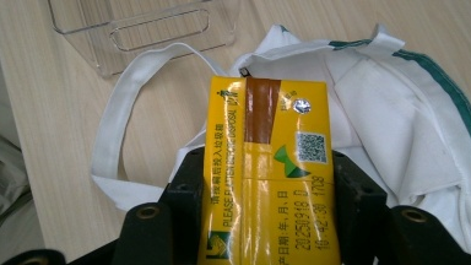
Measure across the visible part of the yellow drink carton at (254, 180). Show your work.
Physical span ≈ 4.0 cm
Opposite edges: (204, 179), (333, 183)
Span in pixels = √((333 − 204)² + (183 − 179)²) = 129 px
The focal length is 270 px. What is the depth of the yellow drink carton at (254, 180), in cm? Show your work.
Depth = focal length × physical span ÷ span in pixels = 270 × 4.0 ÷ 129 = 8.4 cm
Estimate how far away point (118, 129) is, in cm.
26.0
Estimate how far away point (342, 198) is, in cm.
7.7
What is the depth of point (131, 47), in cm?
24.4
